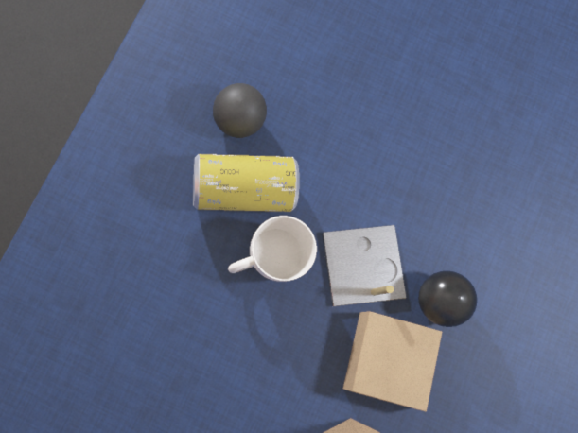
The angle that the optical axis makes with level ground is 76 degrees.
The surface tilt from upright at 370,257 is 89 degrees.
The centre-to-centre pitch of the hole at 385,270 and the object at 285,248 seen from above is 14 cm.
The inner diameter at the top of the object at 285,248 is 7 cm.
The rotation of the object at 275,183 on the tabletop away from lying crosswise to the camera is 0 degrees.
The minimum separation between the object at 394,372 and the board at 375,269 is 1 cm.
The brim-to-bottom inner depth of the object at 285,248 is 6 cm.
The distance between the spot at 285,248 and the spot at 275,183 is 9 cm.
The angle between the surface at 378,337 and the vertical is 90 degrees.
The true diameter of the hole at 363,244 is 2 cm.
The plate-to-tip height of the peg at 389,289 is 6 cm.
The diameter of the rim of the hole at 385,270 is 3 cm.
